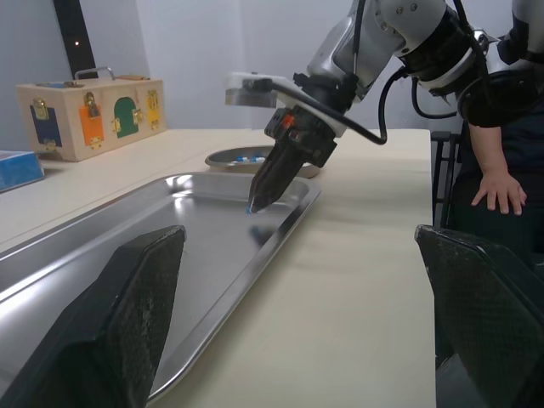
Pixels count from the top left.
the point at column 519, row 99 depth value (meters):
0.307
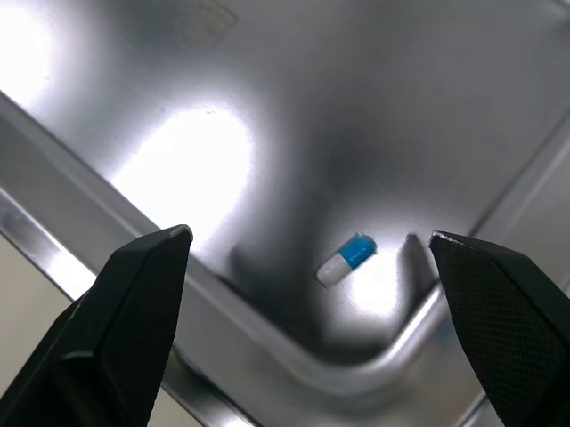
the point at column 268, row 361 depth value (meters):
0.106
